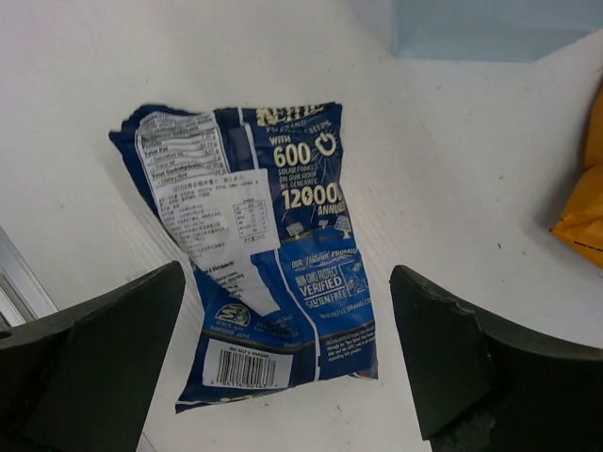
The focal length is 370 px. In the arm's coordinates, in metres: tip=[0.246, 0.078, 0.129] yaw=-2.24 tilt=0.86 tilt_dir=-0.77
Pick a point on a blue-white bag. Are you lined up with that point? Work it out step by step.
Blue-white bag: pixel (255, 236)
Where the gripper would land, going straight down: (275, 253)
Offset right in the picture ≈ -0.012 m
Offset up in the picture ≈ 0.010 m
Picture right, in the arm's axes = (cos(yaw), sin(yaw)) = (cos(-2.24), sin(-2.24)) = (-0.620, -0.784)
Picture up, in the arm's axes = (-sin(yaw), cos(yaw)) = (0.784, -0.620)
Move = offset right × picture right + offset up × picture up = -0.012 × (-0.620, -0.784) + 0.010 × (0.784, -0.620) = (0.015, 0.003) m
Goal = tip + move = (0.246, 0.078) + (0.015, 0.003) = (0.261, 0.081) m
Length of the move = √(0.015² + 0.003²) = 0.015 m
Lined up (within 0.02 m)? 0.015 < 0.02, so yes
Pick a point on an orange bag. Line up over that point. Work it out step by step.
Orange bag: pixel (586, 188)
Where the gripper would land, going straight down: (275, 253)
Offset right in the picture ≈ 0.212 m
Offset up in the picture ≈ 0.044 m
Picture right, in the arm's axes = (cos(yaw), sin(yaw)) = (cos(-2.24), sin(-2.24)) = (-0.620, -0.784)
Picture up, in the arm's axes = (-sin(yaw), cos(yaw)) = (0.784, -0.620)
Move = offset right × picture right + offset up × picture up = 0.212 × (-0.620, -0.784) + 0.044 × (0.784, -0.620) = (-0.097, -0.193) m
Goal = tip + move = (0.246, 0.078) + (-0.097, -0.193) = (0.149, -0.115) m
Length of the move = √((-0.097)² + (-0.193)²) = 0.216 m
Lined up before moving (within 0.02 m)? 0.216 ≥ 0.02, so no
